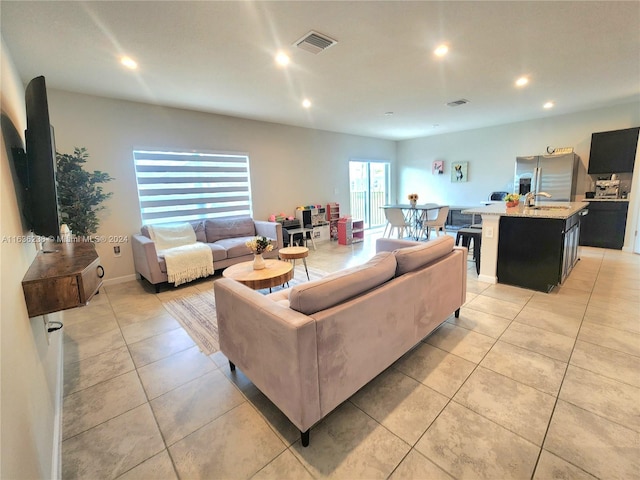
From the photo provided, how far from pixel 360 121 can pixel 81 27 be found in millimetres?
4450

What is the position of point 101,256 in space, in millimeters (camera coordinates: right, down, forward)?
(-3026, 229, 3941)

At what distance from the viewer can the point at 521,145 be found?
6.21 metres

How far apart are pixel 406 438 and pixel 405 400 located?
274 mm

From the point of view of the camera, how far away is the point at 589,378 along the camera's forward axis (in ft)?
6.18

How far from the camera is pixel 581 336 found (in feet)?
7.77

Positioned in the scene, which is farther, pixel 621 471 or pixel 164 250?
pixel 164 250

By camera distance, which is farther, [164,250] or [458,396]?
[164,250]

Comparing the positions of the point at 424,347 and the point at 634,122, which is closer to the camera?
the point at 424,347

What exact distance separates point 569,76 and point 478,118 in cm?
227

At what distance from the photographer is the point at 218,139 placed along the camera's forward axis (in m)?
4.83

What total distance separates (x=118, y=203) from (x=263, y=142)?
2636 millimetres

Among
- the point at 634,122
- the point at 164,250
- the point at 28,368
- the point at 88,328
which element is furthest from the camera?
the point at 634,122

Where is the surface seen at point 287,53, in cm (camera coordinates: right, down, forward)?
(-31, -177, 270)

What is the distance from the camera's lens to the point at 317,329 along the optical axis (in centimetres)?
137

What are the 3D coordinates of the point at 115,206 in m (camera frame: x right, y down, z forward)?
(-2.86, -0.47, 3.98)

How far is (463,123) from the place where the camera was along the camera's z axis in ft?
20.4

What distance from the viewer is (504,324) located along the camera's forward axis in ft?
8.55

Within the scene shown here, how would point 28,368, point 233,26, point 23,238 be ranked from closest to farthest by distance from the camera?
point 28,368, point 23,238, point 233,26

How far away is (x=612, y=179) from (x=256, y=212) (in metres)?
6.48

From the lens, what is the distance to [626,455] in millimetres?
1363

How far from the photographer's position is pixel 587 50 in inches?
111

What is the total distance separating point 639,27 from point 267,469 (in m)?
4.30
